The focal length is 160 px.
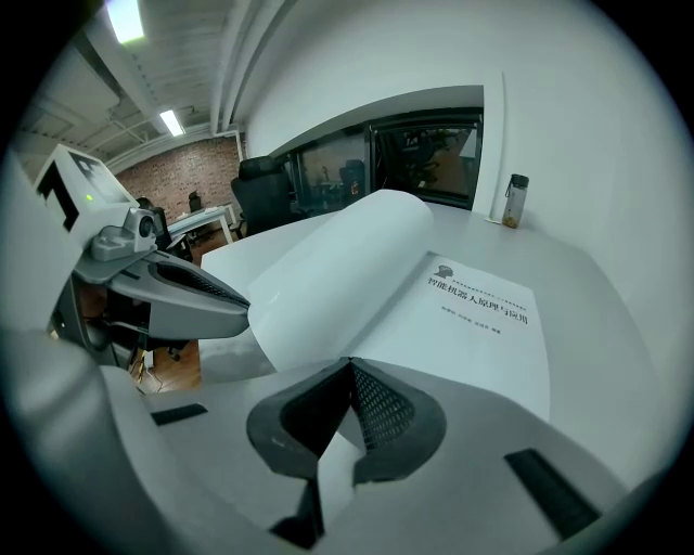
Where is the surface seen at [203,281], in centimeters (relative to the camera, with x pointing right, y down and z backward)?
(-12.8, 0.2, -11.3)

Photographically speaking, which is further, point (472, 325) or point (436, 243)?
point (436, 243)

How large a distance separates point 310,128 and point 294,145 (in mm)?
743

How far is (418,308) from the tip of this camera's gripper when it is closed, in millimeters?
107

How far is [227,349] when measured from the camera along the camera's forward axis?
0.149 meters

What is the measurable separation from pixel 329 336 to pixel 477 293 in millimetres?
195

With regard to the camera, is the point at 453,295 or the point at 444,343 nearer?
the point at 444,343

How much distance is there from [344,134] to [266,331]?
6.537 ft

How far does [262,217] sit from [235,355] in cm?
147.9

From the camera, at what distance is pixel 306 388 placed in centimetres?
7.0

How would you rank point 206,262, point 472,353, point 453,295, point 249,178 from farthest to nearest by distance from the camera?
point 249,178, point 206,262, point 453,295, point 472,353

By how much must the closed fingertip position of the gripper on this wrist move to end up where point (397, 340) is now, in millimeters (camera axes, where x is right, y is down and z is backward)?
(50, 5, -37)

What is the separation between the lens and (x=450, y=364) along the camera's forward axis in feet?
0.381

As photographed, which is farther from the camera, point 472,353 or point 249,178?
point 249,178

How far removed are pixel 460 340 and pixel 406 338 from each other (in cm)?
5.3

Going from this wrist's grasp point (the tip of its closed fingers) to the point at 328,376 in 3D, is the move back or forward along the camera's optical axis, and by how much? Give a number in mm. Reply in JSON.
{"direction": "back", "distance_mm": 22}

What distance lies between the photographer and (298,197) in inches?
100.10

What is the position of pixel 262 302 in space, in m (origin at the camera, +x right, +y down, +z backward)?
(-0.074, 0.020, -0.127)

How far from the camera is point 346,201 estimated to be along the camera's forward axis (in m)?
1.859

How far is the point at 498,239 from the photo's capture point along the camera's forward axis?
13.91 inches

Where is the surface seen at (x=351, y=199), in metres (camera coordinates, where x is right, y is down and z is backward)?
(0.007, -0.915, -1.786)

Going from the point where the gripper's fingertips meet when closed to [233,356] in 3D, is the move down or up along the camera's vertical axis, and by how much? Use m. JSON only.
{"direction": "down", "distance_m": 0.029}

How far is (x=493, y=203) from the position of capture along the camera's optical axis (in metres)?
0.559

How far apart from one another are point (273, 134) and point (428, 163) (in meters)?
2.039

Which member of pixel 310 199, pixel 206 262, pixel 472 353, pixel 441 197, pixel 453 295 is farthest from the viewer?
pixel 310 199

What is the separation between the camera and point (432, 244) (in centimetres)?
33.0

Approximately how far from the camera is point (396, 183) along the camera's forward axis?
147.7 cm
